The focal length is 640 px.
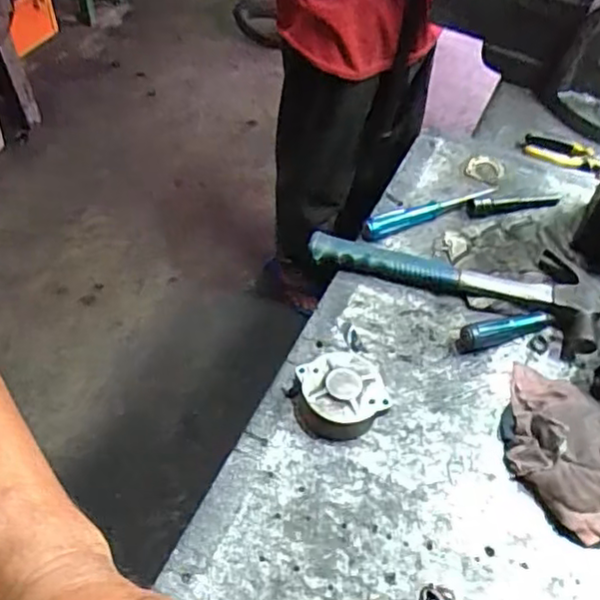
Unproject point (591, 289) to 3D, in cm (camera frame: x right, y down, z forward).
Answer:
(32.3, -1.2, 72.0)

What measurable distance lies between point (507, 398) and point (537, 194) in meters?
0.333

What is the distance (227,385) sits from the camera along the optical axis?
1.612 meters

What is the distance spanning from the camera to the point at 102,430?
5.119ft

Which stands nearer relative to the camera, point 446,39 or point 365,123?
point 365,123

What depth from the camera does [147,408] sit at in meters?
1.591

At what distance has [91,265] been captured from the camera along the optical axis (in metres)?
1.840

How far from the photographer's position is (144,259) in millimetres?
1875

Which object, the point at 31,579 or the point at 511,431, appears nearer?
the point at 31,579

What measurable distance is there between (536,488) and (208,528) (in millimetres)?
310

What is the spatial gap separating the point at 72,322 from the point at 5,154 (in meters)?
0.683

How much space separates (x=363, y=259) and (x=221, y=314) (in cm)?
94.1

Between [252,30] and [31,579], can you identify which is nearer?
[31,579]

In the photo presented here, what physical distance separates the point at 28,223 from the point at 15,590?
174.7cm

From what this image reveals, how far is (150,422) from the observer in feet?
5.176

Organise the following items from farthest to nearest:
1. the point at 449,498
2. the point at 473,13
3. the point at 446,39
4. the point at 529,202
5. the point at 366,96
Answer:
the point at 446,39 > the point at 366,96 > the point at 473,13 > the point at 529,202 > the point at 449,498

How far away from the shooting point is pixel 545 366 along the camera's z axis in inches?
28.26

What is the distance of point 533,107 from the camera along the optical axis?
1051mm

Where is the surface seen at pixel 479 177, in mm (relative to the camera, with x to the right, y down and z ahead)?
(245, -167, 887)

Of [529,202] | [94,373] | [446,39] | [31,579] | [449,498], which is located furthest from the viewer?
[446,39]

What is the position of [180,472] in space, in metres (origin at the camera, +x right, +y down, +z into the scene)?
(-0.288, 0.415, 1.534)

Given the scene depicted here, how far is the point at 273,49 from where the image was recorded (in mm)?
2290

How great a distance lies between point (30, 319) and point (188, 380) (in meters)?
0.446
